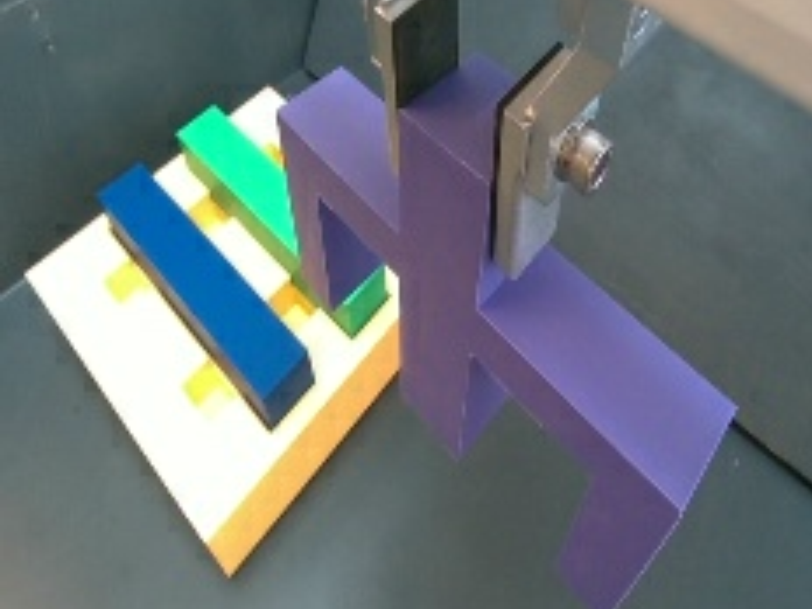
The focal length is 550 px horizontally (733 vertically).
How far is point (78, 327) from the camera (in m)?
0.38
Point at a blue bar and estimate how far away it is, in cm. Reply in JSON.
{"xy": [250, 344], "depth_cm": 34.4}
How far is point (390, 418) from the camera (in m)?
0.41
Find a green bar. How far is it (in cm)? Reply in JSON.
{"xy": [239, 176], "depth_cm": 41.5}
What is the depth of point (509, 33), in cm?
48.3
